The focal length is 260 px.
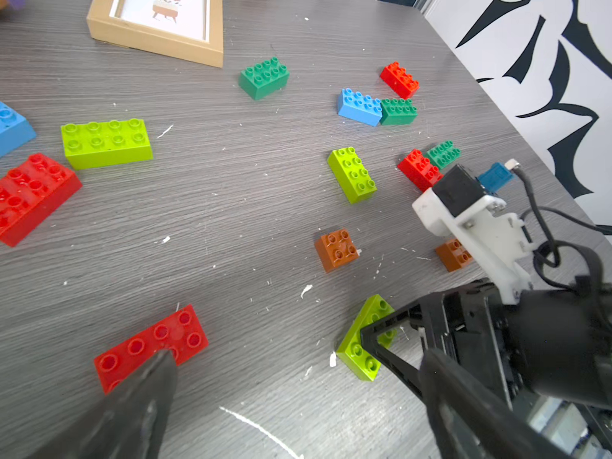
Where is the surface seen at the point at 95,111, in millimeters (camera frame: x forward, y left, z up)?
(243, 213, 111)

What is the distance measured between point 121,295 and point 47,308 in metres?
0.044

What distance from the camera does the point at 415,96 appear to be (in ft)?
1.590

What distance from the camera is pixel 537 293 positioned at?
158 millimetres

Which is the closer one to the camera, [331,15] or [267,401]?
[267,401]

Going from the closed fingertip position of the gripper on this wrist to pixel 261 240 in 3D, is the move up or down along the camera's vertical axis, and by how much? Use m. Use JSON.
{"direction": "up", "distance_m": 0.038}

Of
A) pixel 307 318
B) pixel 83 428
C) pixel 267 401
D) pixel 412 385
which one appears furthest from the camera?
pixel 307 318

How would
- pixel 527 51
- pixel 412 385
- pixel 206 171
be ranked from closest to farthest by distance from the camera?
pixel 412 385
pixel 206 171
pixel 527 51

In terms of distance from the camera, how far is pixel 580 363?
0.441 feet

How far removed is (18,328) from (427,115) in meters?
0.572

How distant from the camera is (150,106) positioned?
27.0 cm

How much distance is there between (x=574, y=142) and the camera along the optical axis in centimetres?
55.8

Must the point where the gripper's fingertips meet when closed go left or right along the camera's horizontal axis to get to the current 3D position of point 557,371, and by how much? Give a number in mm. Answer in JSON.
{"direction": "right", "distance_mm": 134}

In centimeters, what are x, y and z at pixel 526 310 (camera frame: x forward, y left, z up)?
(15.5, -12.6, -4.3)

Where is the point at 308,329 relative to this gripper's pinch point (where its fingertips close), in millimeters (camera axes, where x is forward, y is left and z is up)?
(139, -7, -37)

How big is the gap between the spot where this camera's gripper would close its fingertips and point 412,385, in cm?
12.1

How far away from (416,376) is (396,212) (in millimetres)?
200

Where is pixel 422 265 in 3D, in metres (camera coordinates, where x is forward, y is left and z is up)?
(0.316, -0.138, -0.039)

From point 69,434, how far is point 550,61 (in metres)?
0.841

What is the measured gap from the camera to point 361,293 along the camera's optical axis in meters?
0.270

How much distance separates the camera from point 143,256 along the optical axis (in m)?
0.209

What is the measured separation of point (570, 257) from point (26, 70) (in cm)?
75.3

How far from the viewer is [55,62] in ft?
0.816

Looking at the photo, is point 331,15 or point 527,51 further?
point 527,51

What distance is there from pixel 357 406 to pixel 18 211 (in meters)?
0.296

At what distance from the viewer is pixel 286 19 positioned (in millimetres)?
439

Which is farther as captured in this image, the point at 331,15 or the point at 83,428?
the point at 331,15
